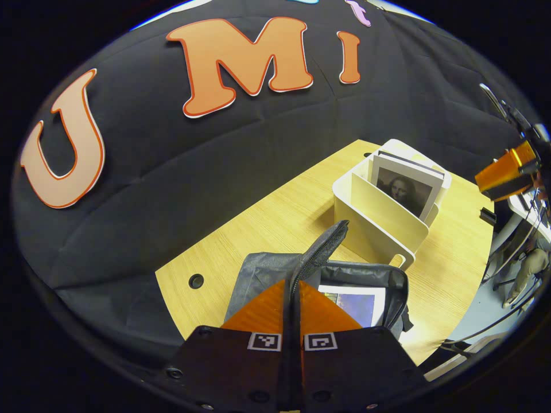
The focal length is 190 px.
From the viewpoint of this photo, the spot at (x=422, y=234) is 0.306 metres away.
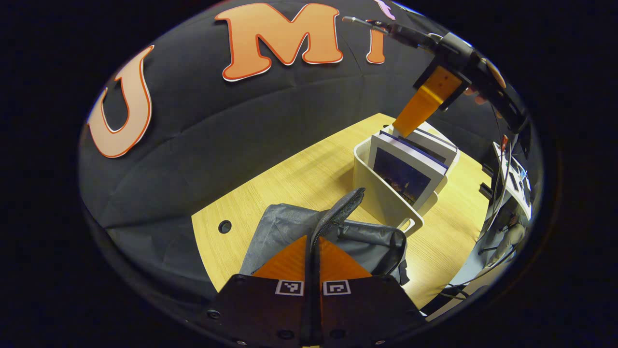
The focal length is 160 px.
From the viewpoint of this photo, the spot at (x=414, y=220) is 0.255 metres away.
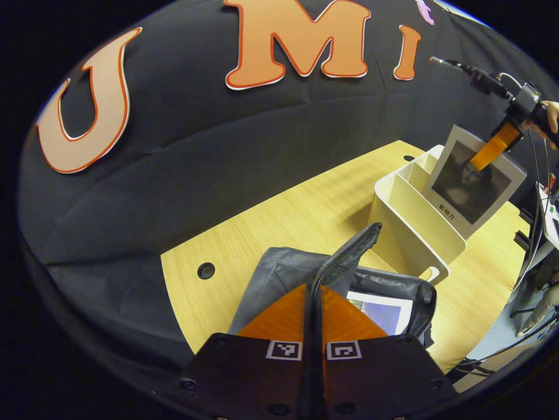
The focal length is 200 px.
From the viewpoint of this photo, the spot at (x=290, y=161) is 0.536 metres away.
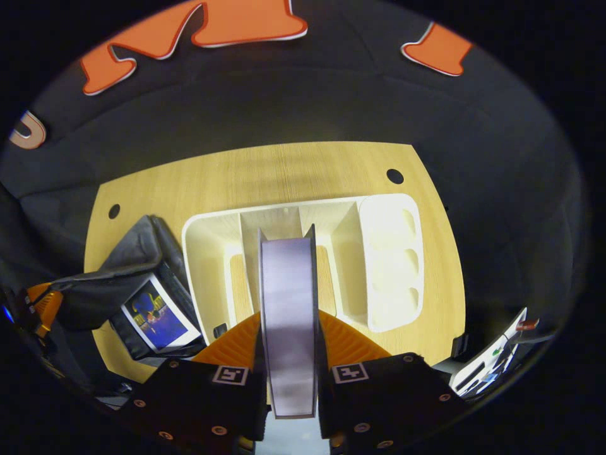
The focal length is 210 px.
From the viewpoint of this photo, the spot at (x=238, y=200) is 0.437 metres away.
